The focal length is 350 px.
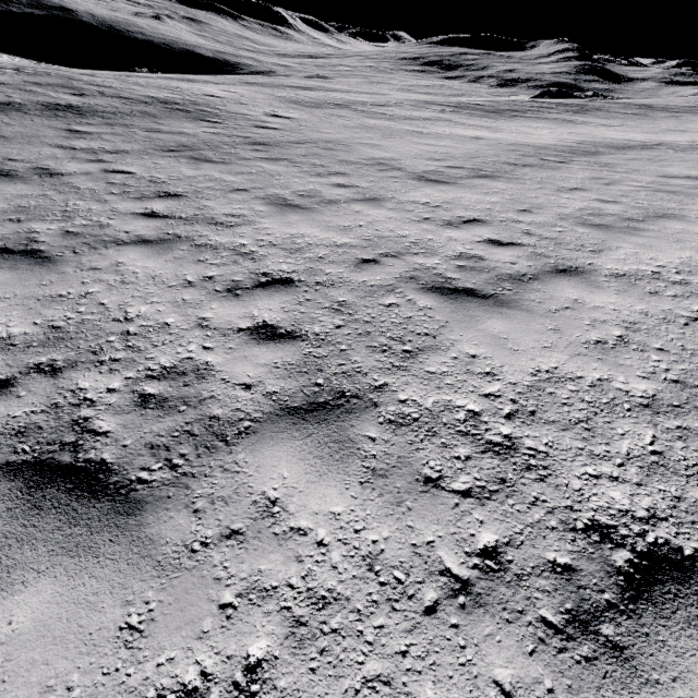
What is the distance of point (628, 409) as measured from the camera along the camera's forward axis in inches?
110

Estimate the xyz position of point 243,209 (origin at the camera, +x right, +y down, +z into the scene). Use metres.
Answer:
(-1.95, -2.58, 6.47)

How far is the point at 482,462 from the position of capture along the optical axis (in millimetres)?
2418

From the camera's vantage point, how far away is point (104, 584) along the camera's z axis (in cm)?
185

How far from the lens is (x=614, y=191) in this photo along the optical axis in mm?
8398

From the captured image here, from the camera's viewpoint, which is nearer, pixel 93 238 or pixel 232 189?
pixel 93 238

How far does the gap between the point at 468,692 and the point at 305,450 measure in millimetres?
1502

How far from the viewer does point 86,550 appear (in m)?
1.98

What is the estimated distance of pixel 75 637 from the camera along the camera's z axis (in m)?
1.67

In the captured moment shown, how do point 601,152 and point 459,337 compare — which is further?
point 601,152

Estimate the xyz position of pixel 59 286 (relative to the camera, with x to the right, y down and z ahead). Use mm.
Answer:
(-3419, -741, 4121)

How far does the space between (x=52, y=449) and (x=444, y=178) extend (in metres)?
9.59

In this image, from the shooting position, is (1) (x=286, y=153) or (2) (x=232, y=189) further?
(1) (x=286, y=153)

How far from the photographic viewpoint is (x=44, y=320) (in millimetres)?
3598

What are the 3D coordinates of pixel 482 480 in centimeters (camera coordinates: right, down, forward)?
(89, 87, 231)

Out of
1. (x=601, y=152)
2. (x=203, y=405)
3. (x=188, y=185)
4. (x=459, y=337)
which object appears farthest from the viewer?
(x=601, y=152)

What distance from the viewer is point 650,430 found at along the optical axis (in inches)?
104

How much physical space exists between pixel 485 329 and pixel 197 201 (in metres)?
5.87

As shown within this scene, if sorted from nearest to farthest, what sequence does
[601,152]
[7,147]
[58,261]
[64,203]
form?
[58,261] → [64,203] → [7,147] → [601,152]

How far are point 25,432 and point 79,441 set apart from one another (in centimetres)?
42

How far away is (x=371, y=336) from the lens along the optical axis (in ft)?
11.8

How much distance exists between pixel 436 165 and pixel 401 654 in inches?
443

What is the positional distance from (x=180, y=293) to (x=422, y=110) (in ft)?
80.5
